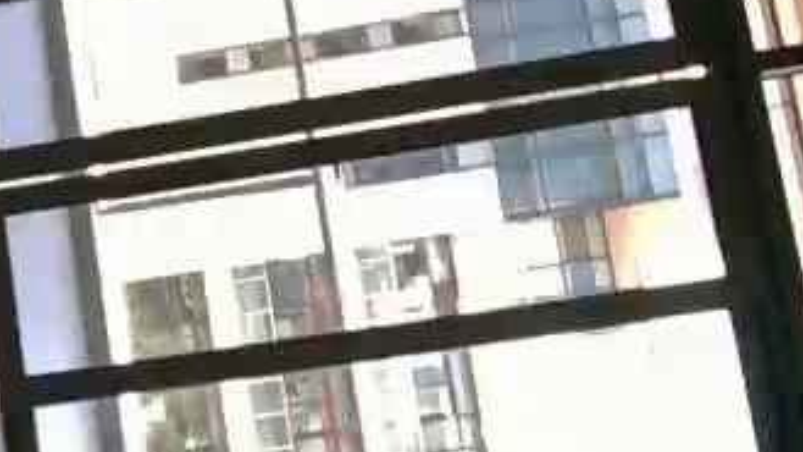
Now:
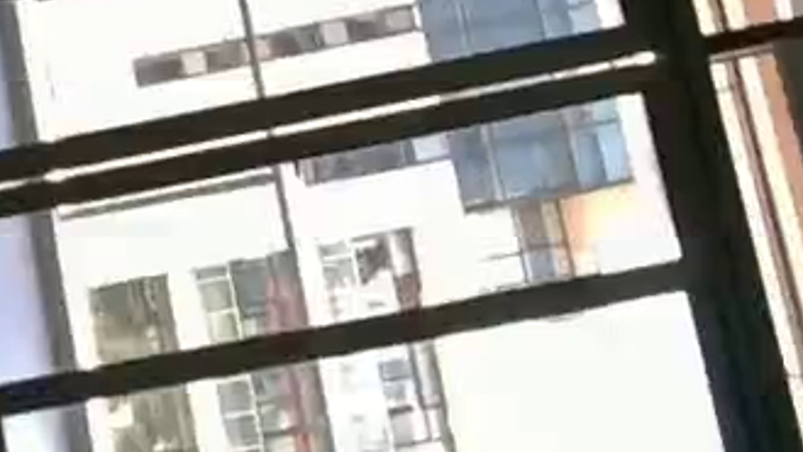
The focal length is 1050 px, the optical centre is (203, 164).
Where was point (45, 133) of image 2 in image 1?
[86, 127]
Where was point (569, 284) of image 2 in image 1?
[609, 298]
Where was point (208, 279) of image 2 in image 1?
[245, 279]
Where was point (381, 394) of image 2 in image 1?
[415, 400]
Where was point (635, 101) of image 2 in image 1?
[684, 114]
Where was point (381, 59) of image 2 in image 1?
[427, 64]
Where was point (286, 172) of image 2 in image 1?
[326, 174]
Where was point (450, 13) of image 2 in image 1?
[498, 19]
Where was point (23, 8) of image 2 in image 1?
[69, 3]
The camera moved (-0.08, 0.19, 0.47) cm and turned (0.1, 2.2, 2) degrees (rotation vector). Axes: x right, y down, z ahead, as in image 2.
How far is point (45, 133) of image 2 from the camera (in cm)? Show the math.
Same point in image 1: (86, 127)
Lens distortion: small
Corrected for the turn = (86, 127) rotated by (-0.1, -2.2, -2) degrees = (44, 133)
Disparity in x = 44 - 45 = -1 px, too small to triangulate
Estimated depth ≈ 315.6 cm
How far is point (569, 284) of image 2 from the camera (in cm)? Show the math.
Same point in image 1: (609, 298)
Lens distortion: small
Corrected for the turn = (609, 298) rotated by (-0.1, -2.2, -2) degrees = (568, 285)
Disparity in x = 568 - 569 = -1 px, too small to triangulate
Estimated depth ≈ 290.7 cm
